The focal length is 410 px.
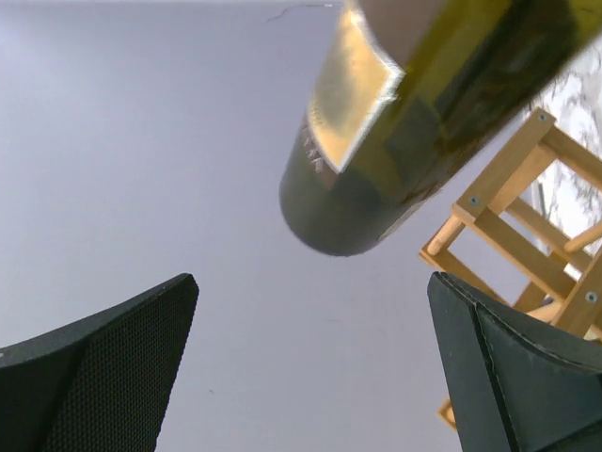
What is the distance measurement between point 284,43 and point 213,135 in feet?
0.660

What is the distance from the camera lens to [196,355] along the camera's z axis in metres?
0.586

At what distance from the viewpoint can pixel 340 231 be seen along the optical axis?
0.216 metres

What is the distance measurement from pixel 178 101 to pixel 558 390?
0.692 metres

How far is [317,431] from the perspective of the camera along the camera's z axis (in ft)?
1.851

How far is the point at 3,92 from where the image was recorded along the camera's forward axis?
0.675 metres

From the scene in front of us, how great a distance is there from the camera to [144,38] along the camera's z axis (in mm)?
698

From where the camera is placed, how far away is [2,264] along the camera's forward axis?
61.2cm

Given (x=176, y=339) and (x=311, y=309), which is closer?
(x=176, y=339)

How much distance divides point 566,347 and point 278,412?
1.817 feet

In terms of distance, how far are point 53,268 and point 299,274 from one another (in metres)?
0.355

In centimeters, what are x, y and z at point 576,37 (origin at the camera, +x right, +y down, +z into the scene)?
(8.3, -5.7, 11.6)

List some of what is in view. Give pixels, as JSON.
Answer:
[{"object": "rack", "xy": [541, 235]}]

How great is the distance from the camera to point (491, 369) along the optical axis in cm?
9.3

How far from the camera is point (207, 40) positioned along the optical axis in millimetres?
697

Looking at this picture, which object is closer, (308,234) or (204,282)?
(308,234)

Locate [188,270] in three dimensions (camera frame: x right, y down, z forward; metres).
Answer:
(-0.164, 0.066, 0.612)

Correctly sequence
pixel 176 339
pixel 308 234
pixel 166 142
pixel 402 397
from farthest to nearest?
pixel 166 142 > pixel 402 397 > pixel 308 234 > pixel 176 339
